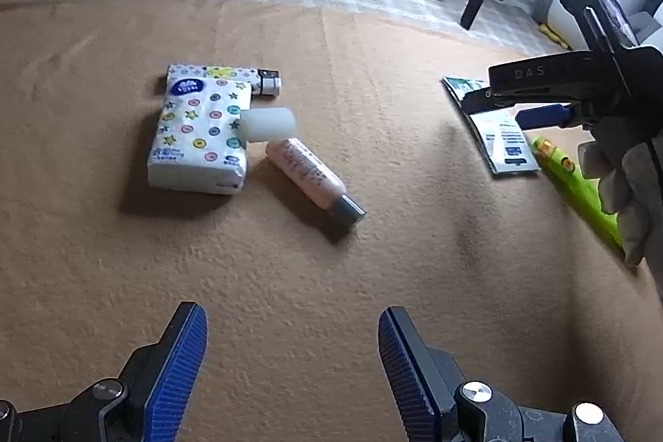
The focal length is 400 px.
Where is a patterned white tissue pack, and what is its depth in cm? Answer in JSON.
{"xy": [198, 151], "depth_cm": 21.2}
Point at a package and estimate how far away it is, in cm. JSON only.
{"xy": [502, 142], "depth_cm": 30.4}
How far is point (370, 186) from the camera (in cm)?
25.9
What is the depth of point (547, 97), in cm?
22.0
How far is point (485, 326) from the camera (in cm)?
22.1
